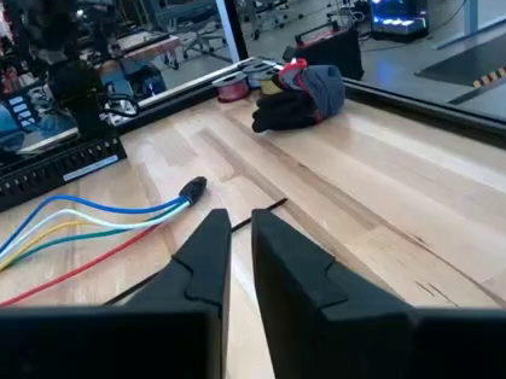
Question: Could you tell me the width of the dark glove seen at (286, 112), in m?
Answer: 0.050

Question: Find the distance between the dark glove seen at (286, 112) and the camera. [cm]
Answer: 51.2

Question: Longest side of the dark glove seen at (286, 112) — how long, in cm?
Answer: 8.4

